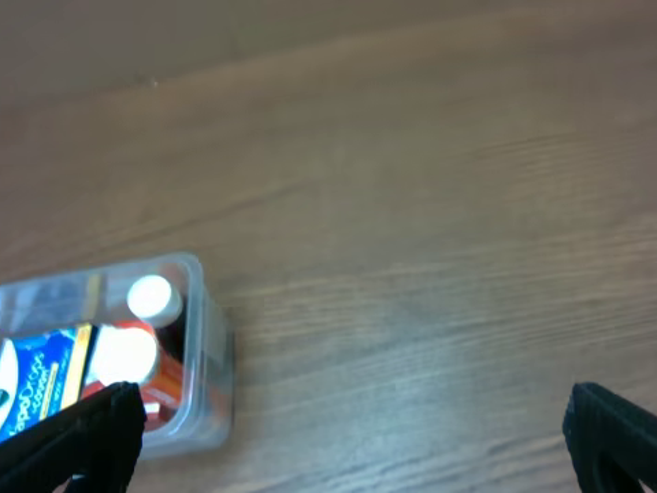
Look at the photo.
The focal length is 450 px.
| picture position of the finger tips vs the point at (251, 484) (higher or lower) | Higher |
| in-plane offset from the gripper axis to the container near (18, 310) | Left 27.5 cm, then down 13.0 cm |
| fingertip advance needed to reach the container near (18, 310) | 23.6 cm |
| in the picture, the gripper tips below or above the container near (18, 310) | Below |
